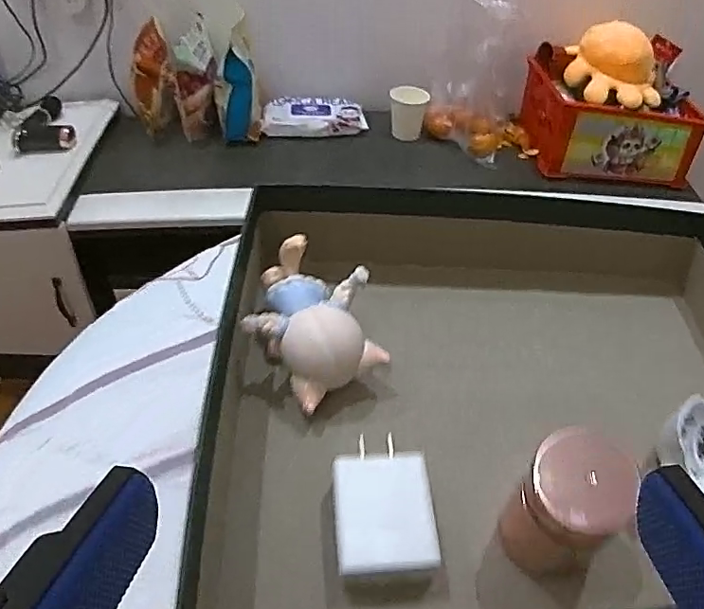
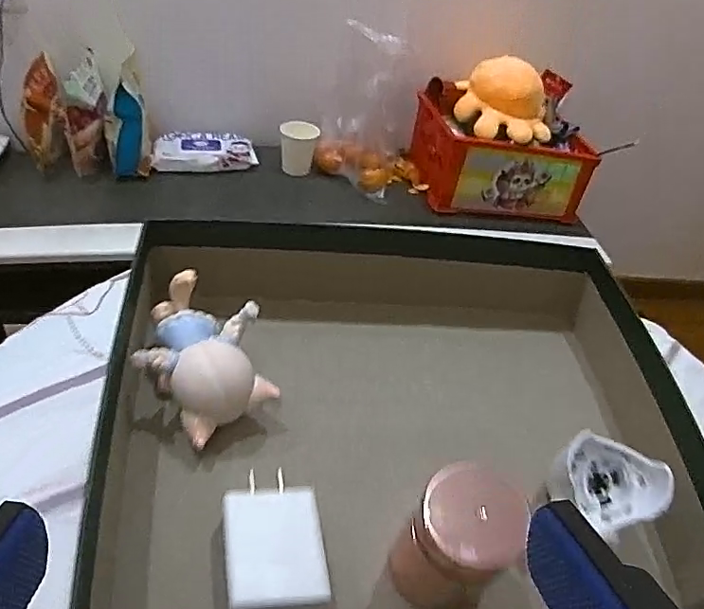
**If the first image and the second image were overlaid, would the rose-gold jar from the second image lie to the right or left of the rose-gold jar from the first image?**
left

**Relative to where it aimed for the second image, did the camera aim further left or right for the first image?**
left

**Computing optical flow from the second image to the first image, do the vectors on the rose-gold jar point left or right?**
right

